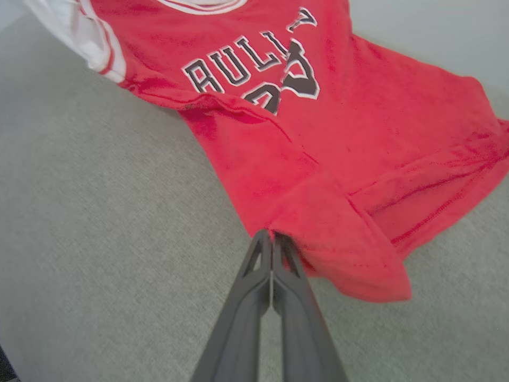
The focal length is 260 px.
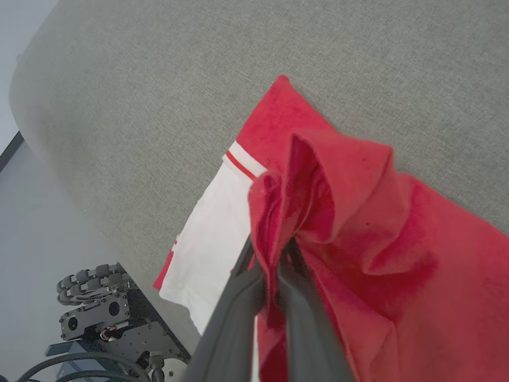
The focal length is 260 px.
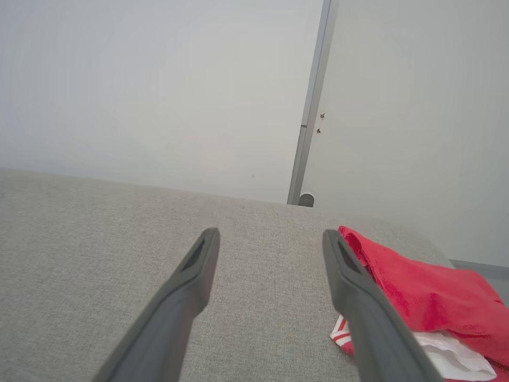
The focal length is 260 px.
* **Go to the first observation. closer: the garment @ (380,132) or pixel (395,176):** pixel (395,176)
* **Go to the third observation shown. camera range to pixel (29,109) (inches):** 21.7
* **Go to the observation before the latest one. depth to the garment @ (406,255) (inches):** 5.8
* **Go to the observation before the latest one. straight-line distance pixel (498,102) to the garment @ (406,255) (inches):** 4.7
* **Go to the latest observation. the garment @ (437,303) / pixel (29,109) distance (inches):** 30.5
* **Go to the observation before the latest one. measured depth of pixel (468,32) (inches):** 6.9
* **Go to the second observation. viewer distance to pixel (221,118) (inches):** 9.0
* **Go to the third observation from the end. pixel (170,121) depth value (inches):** 10.3
